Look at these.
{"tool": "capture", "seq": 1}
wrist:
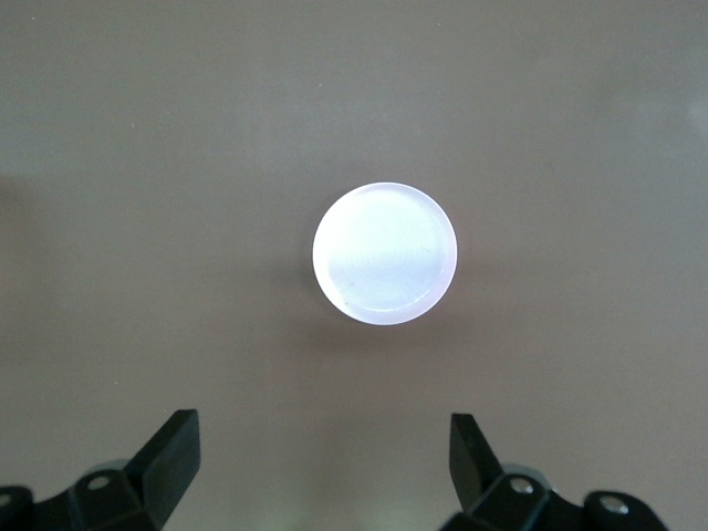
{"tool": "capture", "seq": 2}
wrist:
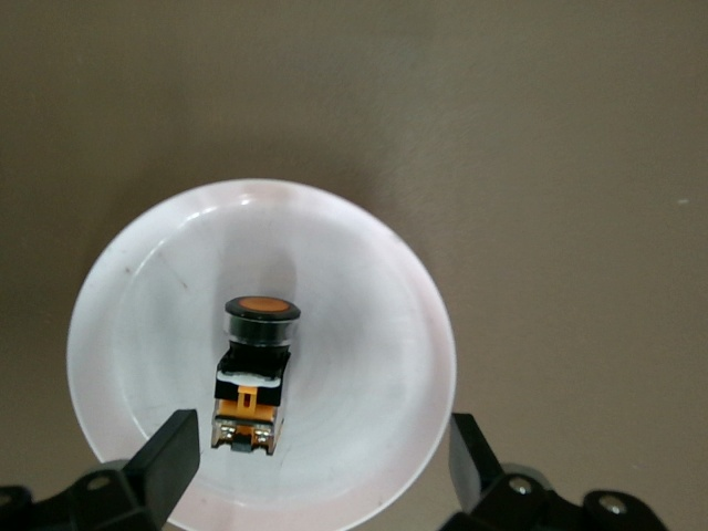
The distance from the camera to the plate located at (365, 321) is 218 mm.
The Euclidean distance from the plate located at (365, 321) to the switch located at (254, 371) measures 61 mm.
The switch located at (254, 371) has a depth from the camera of 187 mm.
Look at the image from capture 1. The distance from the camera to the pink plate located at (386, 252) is 565 mm.
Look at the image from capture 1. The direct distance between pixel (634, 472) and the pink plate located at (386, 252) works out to 502 mm.
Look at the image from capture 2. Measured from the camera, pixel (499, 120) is 206 mm away.
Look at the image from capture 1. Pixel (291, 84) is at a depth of 528 mm.
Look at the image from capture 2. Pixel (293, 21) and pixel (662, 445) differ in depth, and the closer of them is pixel (293, 21).
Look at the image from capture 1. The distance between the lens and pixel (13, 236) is 558 mm.
